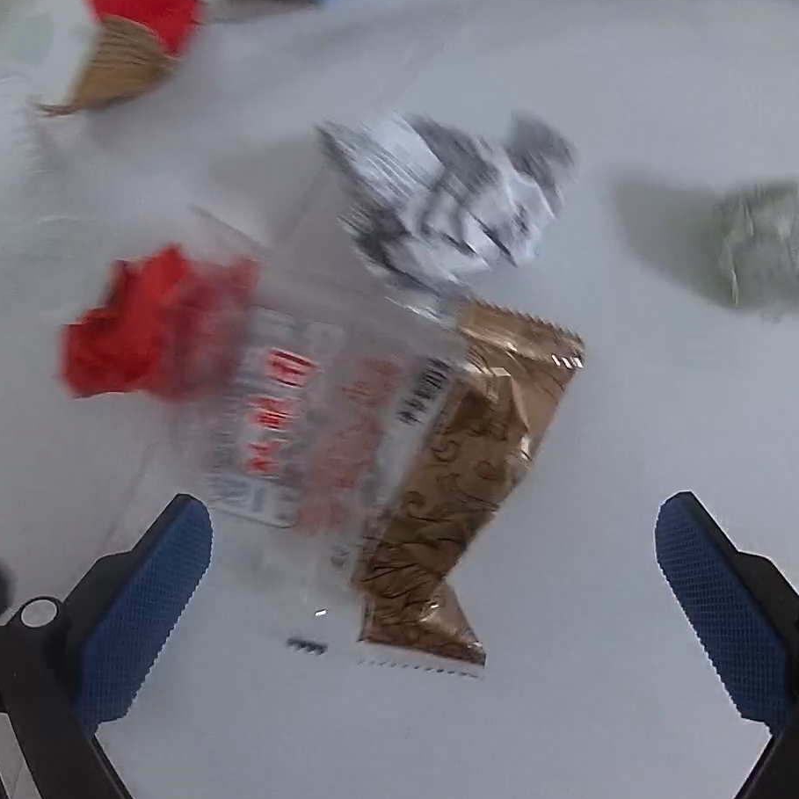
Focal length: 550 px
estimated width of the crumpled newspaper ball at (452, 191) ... 53 millimeters.
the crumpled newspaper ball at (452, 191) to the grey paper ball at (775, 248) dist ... 82 millimeters.
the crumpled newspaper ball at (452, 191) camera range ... 120 millimeters.
